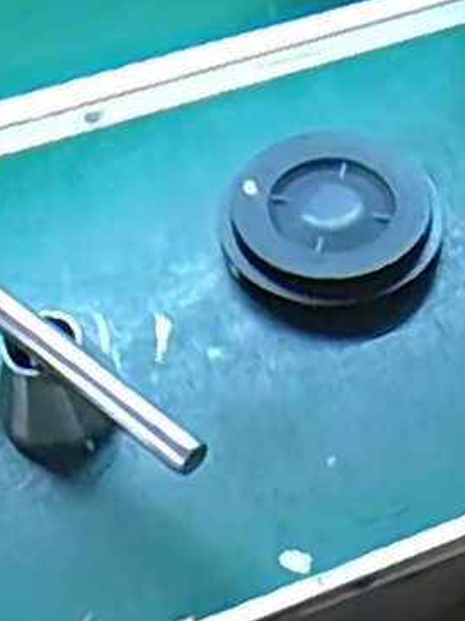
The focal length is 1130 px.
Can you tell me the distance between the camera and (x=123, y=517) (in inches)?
21.62

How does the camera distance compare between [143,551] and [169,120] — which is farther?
[169,120]

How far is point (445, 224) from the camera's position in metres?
0.632

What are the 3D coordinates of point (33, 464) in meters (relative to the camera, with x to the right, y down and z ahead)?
(-0.099, 0.077, 0.572)

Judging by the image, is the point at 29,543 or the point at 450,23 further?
the point at 450,23

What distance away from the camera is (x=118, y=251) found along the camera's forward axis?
649 millimetres

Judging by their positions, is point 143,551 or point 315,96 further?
point 315,96

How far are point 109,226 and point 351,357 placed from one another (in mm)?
166

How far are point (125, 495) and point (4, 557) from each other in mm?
62

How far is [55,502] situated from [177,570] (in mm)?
73

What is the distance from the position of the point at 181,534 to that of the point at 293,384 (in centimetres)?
10.0

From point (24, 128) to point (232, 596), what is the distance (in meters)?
0.337

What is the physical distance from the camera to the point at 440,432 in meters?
0.557

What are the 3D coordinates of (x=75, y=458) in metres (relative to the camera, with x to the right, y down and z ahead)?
(-0.078, 0.074, 0.572)

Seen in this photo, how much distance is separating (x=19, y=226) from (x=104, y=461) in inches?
6.67

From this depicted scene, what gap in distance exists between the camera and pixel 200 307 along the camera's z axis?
620 mm

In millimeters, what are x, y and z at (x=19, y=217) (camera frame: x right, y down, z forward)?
(-123, -54, 669)

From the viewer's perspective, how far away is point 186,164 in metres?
0.682

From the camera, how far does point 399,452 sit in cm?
55.1

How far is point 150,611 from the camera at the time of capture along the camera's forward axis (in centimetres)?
51.8

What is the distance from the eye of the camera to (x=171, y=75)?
737 millimetres
